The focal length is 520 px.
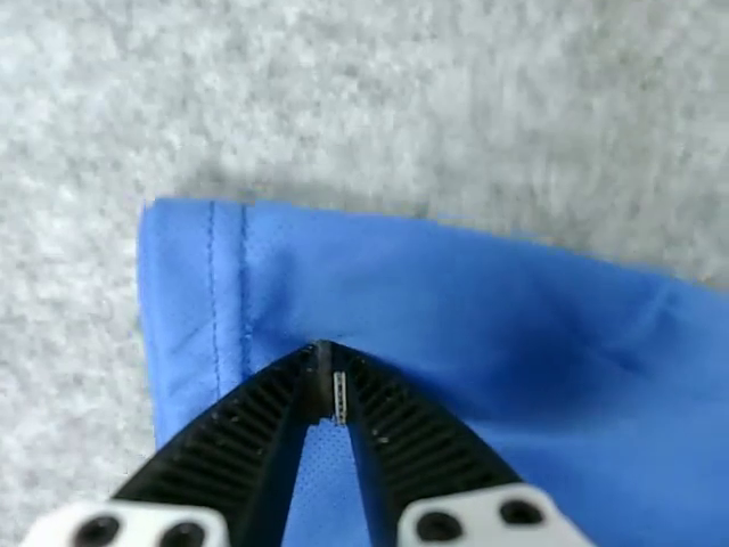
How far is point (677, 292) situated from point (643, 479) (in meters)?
0.050

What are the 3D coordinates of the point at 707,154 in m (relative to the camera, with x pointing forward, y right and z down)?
(0.107, 0.074, -0.023)

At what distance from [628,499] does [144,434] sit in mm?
125

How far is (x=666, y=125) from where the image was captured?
105mm

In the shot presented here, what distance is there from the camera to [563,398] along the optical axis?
12.6cm

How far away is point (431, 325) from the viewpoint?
121 mm

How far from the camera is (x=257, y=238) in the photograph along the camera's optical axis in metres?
0.115

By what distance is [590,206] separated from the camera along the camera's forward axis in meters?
0.111

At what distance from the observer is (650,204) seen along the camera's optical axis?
0.111 metres

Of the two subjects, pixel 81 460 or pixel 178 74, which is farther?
pixel 81 460

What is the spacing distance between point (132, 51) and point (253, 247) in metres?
0.045

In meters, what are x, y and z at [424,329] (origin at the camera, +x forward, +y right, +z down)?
(0.121, 0.017, 0.015)

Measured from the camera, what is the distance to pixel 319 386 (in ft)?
0.385

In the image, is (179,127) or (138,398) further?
(138,398)

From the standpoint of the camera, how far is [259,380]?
0.357 ft

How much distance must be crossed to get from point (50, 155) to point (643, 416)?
0.481 ft
